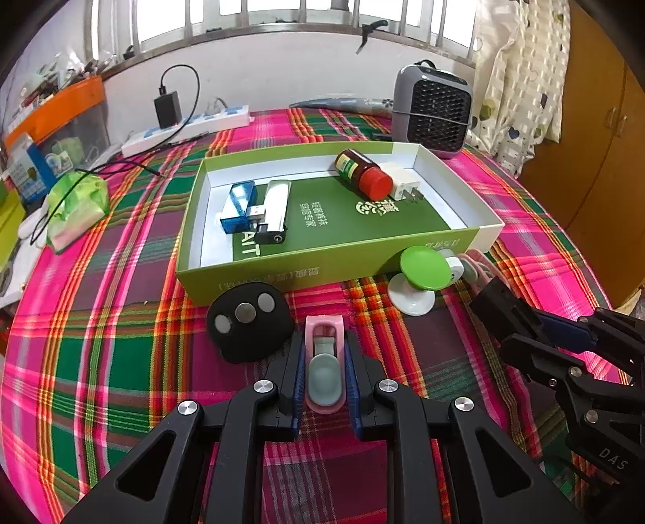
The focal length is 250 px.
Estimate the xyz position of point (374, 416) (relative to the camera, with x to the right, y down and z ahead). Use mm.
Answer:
(17, 45, 68)

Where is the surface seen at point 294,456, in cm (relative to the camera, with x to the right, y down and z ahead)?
(-1.3, 8.8, 9.6)

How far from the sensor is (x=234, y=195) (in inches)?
7.48

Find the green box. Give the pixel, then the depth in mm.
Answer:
[322,278], 153 mm

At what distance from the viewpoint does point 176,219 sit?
0.20 metres

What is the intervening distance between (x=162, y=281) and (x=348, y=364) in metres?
0.14

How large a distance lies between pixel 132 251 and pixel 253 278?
0.449ft

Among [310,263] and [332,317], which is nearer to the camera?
[332,317]

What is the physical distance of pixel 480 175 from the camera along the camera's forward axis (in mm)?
294

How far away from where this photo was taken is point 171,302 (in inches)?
5.69

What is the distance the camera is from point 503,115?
0.44 meters

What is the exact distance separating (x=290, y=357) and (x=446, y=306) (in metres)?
0.11

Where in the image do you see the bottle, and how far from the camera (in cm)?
(360, 173), 20.5 cm

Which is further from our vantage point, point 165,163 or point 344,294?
point 165,163

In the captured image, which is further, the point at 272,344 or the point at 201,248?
the point at 201,248

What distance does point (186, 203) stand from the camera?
8.42 inches

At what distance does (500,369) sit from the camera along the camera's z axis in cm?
12.3

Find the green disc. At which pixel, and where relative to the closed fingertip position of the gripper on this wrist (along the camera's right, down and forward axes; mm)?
(425, 268), offset (60, -38, 4)

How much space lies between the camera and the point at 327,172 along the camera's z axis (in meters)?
0.25

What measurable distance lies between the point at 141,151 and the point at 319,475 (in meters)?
0.51
